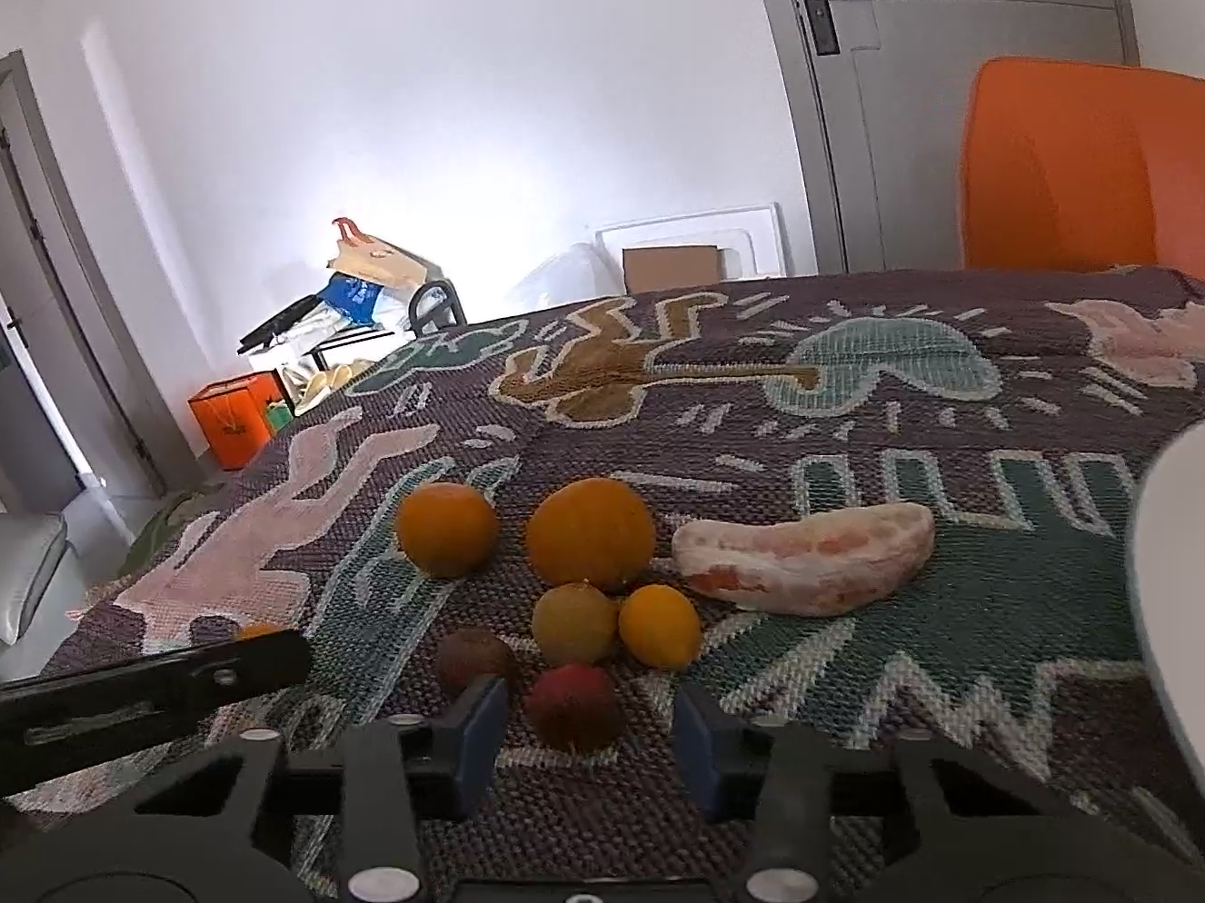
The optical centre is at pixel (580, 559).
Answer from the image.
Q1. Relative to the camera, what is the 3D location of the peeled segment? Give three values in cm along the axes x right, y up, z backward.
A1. (7.2, -1.0, -18.7)

